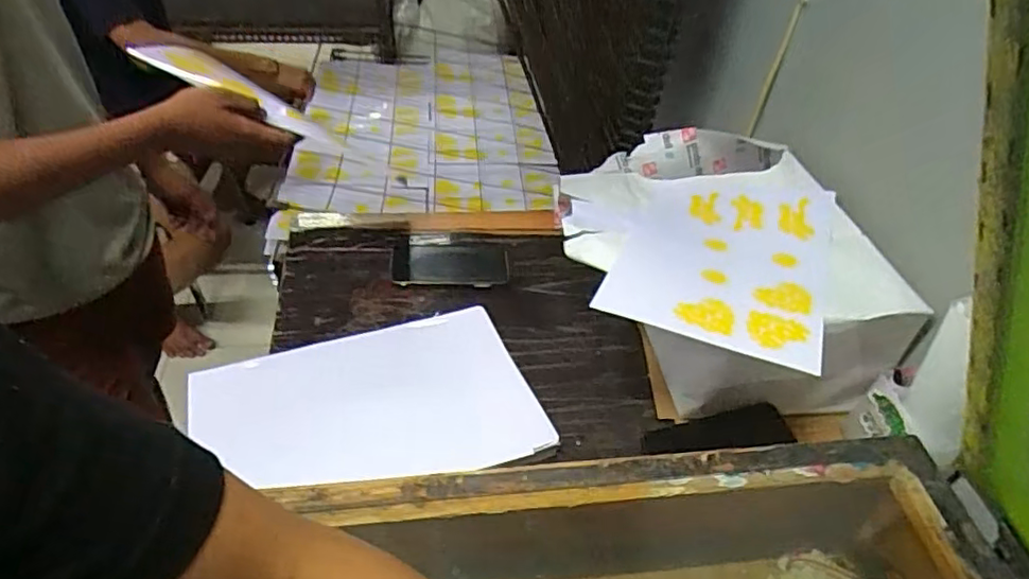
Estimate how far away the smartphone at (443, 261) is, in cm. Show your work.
Opposite edges: (390, 262), (509, 264)
Physical span parallel to the image plane ≈ 16.7 cm
Span in the image = √((509 - 390)² + (264 - 262)²) = 119 px
Focal length ≈ 640 px
Depth = focal length × physical span / span in the image = 640 × 16.7 / 119 = 89.8 cm
